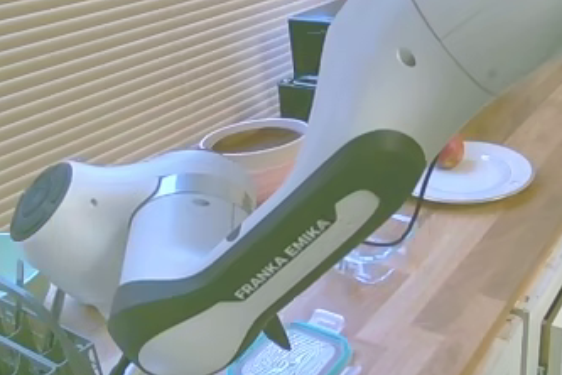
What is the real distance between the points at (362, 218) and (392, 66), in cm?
9.4
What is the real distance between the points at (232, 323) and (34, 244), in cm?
16.8
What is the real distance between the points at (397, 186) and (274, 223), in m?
0.078
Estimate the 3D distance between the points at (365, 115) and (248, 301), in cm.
14.6
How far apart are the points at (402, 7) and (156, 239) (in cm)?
23.7
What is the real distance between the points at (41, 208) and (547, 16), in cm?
37.6
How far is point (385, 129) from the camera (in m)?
0.388
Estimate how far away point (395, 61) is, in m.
0.382
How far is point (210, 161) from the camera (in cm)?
52.0
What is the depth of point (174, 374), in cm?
46.1
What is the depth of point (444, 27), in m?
0.370
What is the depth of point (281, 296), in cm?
44.0
